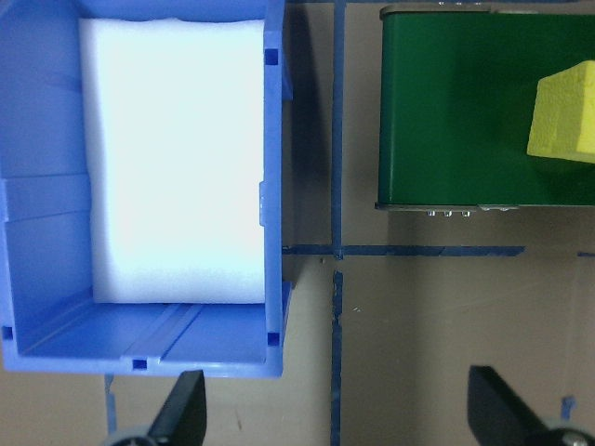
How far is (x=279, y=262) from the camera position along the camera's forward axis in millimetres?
294

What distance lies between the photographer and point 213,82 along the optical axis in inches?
14.93

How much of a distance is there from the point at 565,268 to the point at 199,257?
35.5 centimetres

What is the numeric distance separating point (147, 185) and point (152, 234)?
0.046 metres

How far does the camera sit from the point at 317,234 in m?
0.426

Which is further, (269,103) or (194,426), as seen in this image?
(269,103)

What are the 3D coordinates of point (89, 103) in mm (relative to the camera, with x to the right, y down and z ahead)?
(-189, -107, 384)

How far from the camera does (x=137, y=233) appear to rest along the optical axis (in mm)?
399

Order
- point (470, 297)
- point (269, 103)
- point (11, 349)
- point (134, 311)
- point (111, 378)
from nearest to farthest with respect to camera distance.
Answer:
1. point (269, 103)
2. point (11, 349)
3. point (134, 311)
4. point (470, 297)
5. point (111, 378)

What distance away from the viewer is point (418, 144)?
0.340 m

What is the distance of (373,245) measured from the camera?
1.396 ft

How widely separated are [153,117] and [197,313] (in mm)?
181

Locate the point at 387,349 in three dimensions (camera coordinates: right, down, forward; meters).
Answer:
(0.088, 0.130, 0.441)

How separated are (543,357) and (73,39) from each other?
0.536 meters

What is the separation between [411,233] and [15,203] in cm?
33.3

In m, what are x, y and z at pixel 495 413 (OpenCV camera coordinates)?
(0.054, 0.053, 0.120)

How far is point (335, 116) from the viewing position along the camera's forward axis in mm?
408

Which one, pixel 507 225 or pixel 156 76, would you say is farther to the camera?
pixel 507 225

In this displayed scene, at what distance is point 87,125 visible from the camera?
0.387m

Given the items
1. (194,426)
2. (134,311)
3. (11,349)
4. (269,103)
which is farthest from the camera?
(134,311)

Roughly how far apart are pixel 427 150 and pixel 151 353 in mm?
259

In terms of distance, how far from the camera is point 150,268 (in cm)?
40.2

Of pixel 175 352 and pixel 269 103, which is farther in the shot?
pixel 175 352
